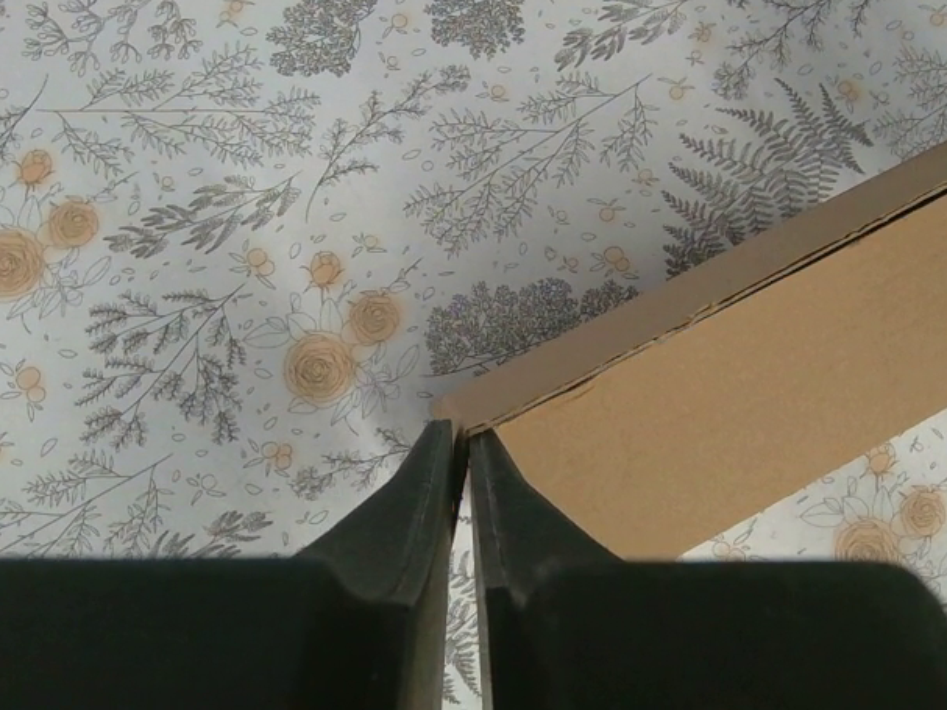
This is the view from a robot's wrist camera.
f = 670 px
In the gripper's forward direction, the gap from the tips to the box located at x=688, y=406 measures 0.03 m.
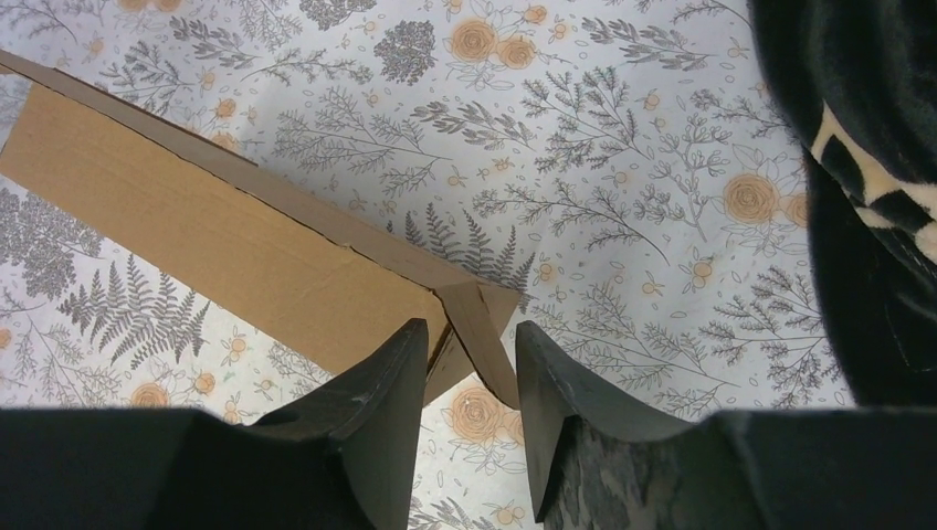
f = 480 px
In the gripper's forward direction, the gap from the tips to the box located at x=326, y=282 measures 0.05 m.
